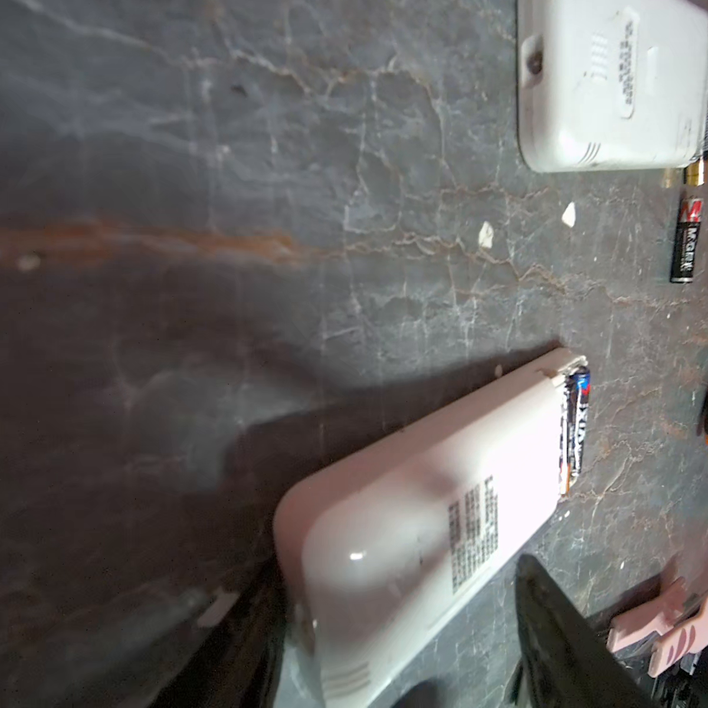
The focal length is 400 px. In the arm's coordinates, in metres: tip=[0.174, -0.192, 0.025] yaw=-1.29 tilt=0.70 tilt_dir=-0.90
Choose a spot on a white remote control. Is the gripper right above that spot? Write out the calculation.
White remote control: pixel (421, 502)
Spot straight below the gripper: (397, 581)
Error right in the image ~ 0.006 m
Error up in the image ~ 0.018 m
Image right, in the arm's axes = (cos(yaw), sin(yaw)) = (cos(-1.29), sin(-1.29)) = (0.277, -0.961)
Image up, in the arm's axes = (-sin(yaw), cos(yaw)) = (0.961, 0.277)
Move = error right * image right + error up * image up = 0.006 * (0.277, -0.961) + 0.018 * (0.961, 0.277) = (0.019, -0.001) m
Goal = tip + move = (0.174, -0.192) + (0.019, -0.001) = (0.193, -0.193) m
Length of the move = sqrt(0.019**2 + (-0.001)**2) = 0.019 m
Lined up (within 0.02 m)? 0.019 < 0.02, so yes
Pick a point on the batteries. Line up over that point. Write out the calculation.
Batteries: pixel (573, 429)
Spot straight below the gripper: (397, 581)
Error right in the image ~ 0.085 m
Error up in the image ~ 0.013 m
Image right, in the arm's axes = (cos(yaw), sin(yaw)) = (cos(-1.29), sin(-1.29)) = (0.277, -0.961)
Image up, in the arm's axes = (-sin(yaw), cos(yaw)) = (0.961, 0.277)
Move = error right * image right + error up * image up = 0.085 * (0.277, -0.961) + 0.013 * (0.961, 0.277) = (0.036, -0.078) m
Goal = tip + move = (0.174, -0.192) + (0.036, -0.078) = (0.210, -0.270) m
Length of the move = sqrt(0.036**2 + (-0.078)**2) = 0.086 m
Lined up before moving (within 0.02 m)? 0.086 >= 0.02, so no
